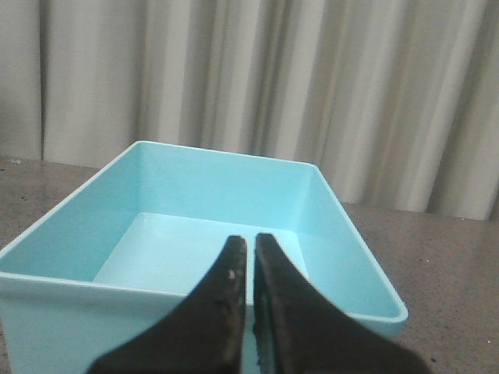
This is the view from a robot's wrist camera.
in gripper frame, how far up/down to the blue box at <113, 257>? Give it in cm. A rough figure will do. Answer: Down: 15 cm
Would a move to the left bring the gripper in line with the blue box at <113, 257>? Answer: Yes
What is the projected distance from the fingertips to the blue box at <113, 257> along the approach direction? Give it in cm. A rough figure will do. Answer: 25 cm
